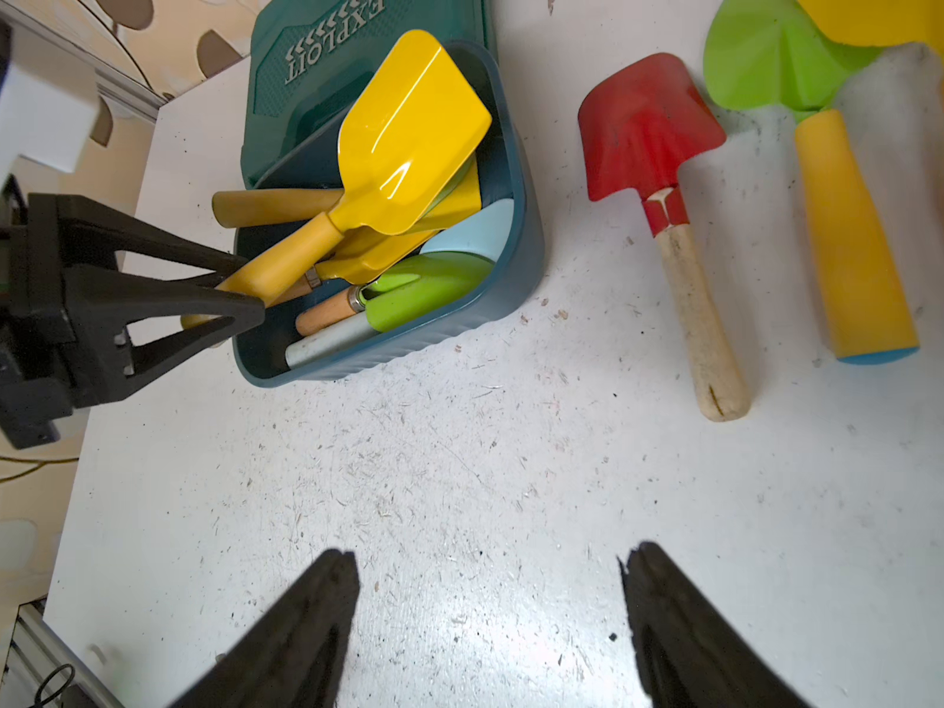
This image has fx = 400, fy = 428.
The off-center distance of the dark teal storage box at 308,168 from the gripper centerline is 5in to the left.
The off-center distance of the green case at 320,45 from the gripper centerline is 5in to the left.
The off-center distance of the red shovel at 646,124 from the gripper centerline is 3in to the right.
The yellow shovel at 419,119 is located 8in from the end effector's fingertips.
Looking down the gripper's axis, the fingertips are behind the green case at 320,45 by 13in.
The up/down offset of the green case at 320,45 from the tool axis, in the end effector's frame, is 6in up.
Ignoring sideways offset, the red shovel at 646,124 is ahead of the fingertips along the approach axis by 7in.
In gripper coordinates, the vertical delta from the gripper's pointing axis to the red shovel at 646,124 is 4in up.
